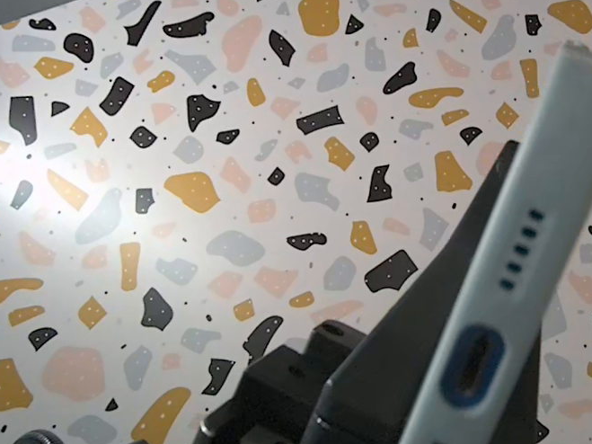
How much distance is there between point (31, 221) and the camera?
0.789 metres

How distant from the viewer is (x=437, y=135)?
71.0 cm

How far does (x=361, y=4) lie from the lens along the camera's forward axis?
76.5 cm

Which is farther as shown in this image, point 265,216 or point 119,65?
point 119,65

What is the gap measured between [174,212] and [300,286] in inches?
6.42

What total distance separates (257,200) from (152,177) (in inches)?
4.74

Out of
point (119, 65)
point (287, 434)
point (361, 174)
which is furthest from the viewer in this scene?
point (119, 65)

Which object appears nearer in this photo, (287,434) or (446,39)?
(287,434)

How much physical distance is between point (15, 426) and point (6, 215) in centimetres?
20.7

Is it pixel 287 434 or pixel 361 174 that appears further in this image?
pixel 361 174

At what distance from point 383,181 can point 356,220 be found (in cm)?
5.3

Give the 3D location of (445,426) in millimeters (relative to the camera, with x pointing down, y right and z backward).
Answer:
(24, 19, -75)

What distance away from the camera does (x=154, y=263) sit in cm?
75.5

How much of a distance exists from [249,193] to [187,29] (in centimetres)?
21.5

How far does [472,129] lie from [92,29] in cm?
47.2

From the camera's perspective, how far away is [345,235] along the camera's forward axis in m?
0.715

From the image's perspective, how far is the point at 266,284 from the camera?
72.5cm

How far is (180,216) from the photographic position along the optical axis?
29.96 inches

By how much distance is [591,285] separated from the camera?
24.90 inches

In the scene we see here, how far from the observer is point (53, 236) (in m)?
0.781

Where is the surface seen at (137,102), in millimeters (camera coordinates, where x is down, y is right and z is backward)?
(-135, -171, -800)

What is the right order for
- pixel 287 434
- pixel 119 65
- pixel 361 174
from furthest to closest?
1. pixel 119 65
2. pixel 361 174
3. pixel 287 434

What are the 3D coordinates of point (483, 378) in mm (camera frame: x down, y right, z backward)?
(18, 23, -72)
